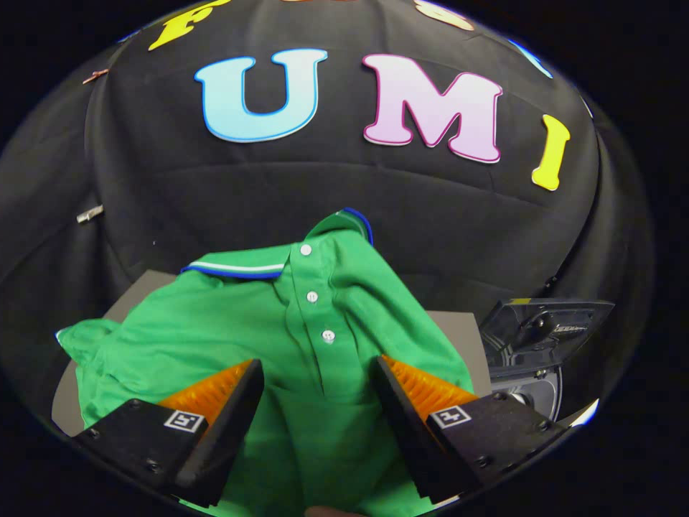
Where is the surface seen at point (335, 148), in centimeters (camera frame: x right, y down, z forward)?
(-1.5, -32.2, 52.7)

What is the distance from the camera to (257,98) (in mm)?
413

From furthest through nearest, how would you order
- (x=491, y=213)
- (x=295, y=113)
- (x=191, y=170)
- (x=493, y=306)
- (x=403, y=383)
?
(x=493, y=306) > (x=491, y=213) > (x=191, y=170) > (x=295, y=113) > (x=403, y=383)

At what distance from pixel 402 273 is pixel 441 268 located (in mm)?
140

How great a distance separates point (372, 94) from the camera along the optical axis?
425 millimetres

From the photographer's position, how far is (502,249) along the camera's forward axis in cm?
70.2

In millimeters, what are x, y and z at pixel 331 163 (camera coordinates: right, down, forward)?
(-27, -283, 553)

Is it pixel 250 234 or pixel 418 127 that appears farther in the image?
pixel 250 234

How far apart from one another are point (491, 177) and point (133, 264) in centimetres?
134.4

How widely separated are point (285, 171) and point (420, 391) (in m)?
0.612

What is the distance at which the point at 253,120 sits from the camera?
45.7 cm

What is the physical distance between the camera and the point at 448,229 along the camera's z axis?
66.8cm

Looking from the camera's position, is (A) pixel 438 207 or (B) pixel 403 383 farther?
(A) pixel 438 207

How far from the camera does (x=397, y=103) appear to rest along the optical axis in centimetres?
44.0

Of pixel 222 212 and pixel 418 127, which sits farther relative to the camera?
pixel 222 212

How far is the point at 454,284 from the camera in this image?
31.60 inches

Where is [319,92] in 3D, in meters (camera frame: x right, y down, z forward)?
(-0.044, -0.469, 0.422)

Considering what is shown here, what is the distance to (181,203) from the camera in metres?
0.592

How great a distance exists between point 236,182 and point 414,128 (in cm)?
51.3

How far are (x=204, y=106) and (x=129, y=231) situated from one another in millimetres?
605

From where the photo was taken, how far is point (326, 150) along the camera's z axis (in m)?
0.530

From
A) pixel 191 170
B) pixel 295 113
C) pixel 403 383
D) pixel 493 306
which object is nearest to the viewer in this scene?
pixel 403 383

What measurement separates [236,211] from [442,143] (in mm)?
633
